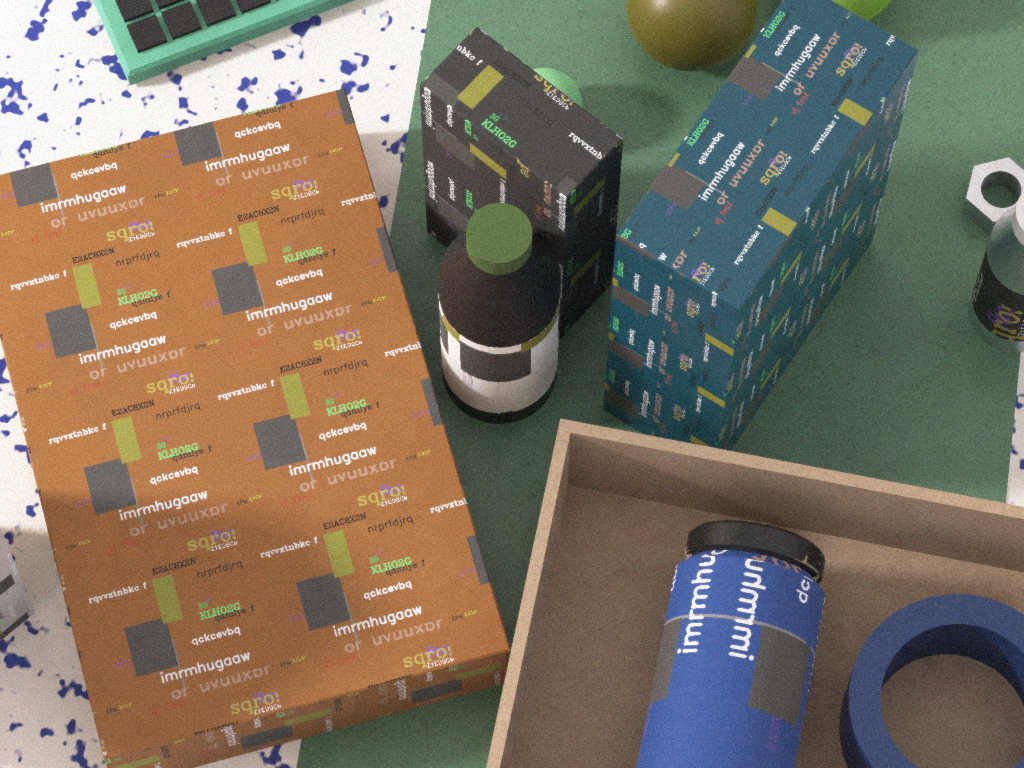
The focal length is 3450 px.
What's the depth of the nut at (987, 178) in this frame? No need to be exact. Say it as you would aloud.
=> six feet
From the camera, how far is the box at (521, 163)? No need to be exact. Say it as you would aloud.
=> five feet
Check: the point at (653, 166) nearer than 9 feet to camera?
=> yes
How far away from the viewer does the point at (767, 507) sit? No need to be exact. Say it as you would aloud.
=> five feet
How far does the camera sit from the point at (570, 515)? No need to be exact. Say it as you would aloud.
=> six feet
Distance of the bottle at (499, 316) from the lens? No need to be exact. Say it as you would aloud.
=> five feet
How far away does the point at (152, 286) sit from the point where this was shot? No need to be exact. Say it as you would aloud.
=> five feet
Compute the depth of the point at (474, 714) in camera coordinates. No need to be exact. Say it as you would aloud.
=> five feet
